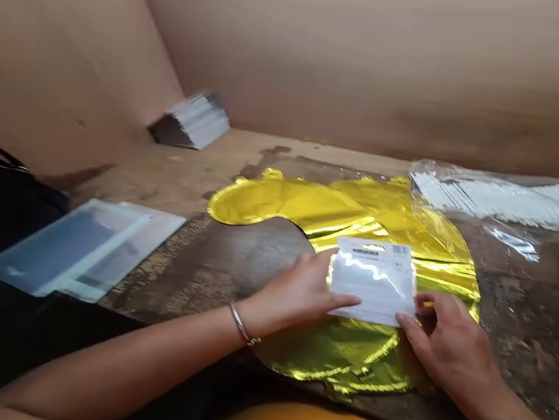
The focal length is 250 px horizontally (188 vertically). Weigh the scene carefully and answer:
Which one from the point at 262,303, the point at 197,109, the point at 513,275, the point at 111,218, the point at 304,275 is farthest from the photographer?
the point at 197,109

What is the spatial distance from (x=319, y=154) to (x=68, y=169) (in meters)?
0.526

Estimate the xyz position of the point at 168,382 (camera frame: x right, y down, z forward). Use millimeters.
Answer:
(-94, 196, 218)

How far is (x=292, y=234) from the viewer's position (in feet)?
1.364

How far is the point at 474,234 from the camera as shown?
40.2 centimetres

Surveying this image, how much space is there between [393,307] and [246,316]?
203mm

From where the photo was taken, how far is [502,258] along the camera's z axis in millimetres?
367

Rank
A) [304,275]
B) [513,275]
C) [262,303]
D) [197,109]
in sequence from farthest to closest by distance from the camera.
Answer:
[197,109]
[513,275]
[304,275]
[262,303]

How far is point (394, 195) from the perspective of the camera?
474 millimetres

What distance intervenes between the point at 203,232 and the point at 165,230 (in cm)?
6.1

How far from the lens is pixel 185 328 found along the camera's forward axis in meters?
0.221

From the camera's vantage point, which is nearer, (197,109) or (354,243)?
(354,243)

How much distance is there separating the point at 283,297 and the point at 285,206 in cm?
25.3

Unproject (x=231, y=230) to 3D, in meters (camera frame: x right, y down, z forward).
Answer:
(-0.080, 0.047, 0.433)

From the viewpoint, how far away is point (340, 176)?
0.529 m

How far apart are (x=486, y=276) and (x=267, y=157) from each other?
0.514 m

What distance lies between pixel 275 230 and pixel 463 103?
45.3cm

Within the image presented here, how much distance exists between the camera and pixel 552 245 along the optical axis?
378 mm

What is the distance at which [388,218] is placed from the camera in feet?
1.417

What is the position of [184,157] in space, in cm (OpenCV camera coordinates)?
(-21.9, -16.1, 60.1)

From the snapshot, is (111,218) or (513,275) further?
(111,218)

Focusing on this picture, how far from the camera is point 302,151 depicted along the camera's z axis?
0.601 m

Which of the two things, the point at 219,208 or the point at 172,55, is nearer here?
the point at 219,208
